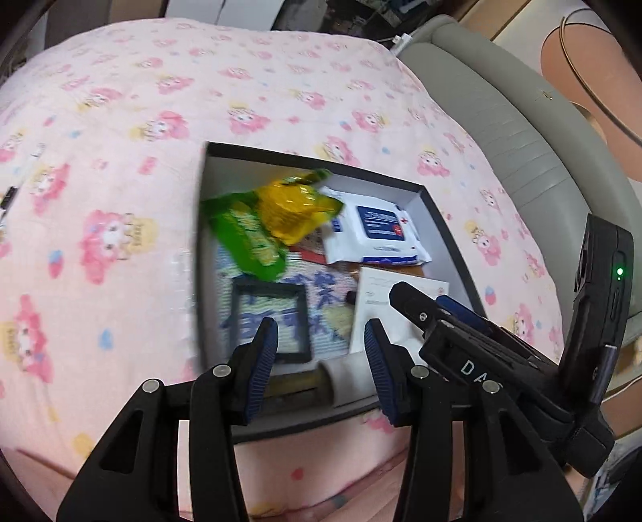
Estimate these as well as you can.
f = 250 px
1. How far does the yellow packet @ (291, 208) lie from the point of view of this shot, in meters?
Maybe 0.214 m.
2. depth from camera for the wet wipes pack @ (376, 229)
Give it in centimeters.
About 27.9 cm.
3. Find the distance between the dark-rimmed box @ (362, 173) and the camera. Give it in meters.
The depth is 0.274 m.
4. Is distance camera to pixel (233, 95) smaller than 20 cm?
Nope
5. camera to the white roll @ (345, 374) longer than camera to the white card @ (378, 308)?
Nope
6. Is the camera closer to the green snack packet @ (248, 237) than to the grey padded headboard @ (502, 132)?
Yep
